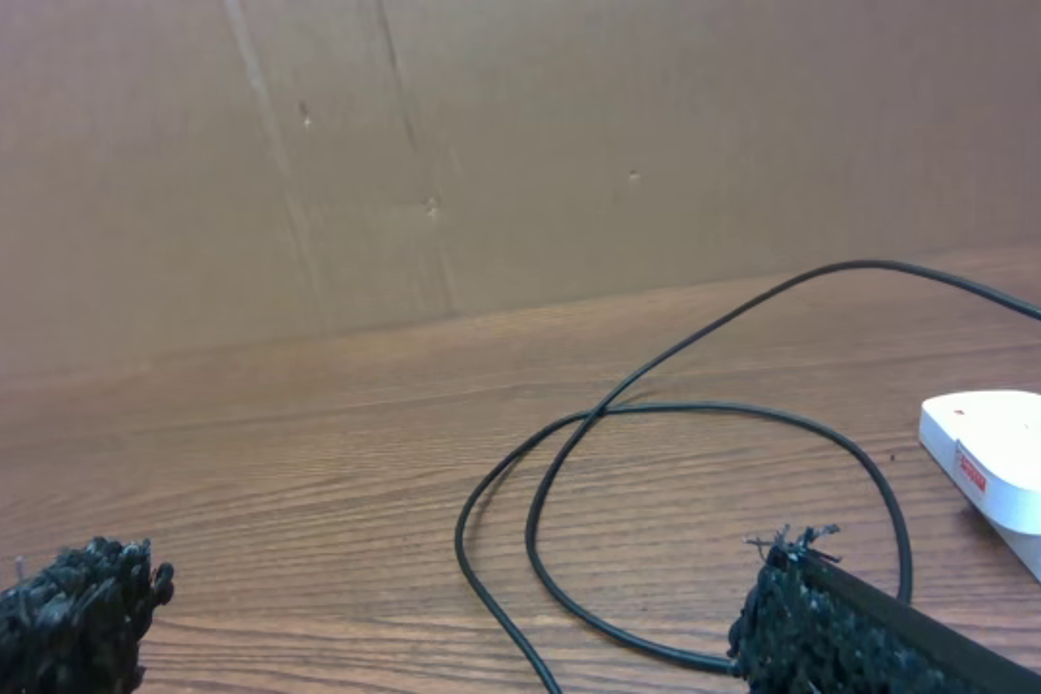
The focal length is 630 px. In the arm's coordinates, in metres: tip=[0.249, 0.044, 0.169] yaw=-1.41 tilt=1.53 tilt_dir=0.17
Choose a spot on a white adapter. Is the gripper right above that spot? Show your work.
White adapter: pixel (999, 434)
Spot straight below the gripper: below the image
Gap right in the image ≈ 0.223 m
Gap up in the image ≈ 0.168 m
Image right, in the arm's axes = (cos(yaw), sin(yaw)) = (cos(-1.41), sin(-1.41)) = (0.160, -0.987)
Image up, in the arm's axes = (-sin(yaw), cos(yaw)) = (0.987, 0.160)
Move = gap right × image right + gap up × image up = 0.223 × (0.160, -0.987) + 0.168 × (0.987, 0.160) = (0.201, -0.193) m
Target = tip + move = (0.249, 0.044) + (0.201, -0.193) = (0.450, -0.149) m
Length of the move = √(0.201² + (-0.193)²) = 0.279 m
Lined up (within 0.02 m)? 0.279 ≥ 0.02, so no
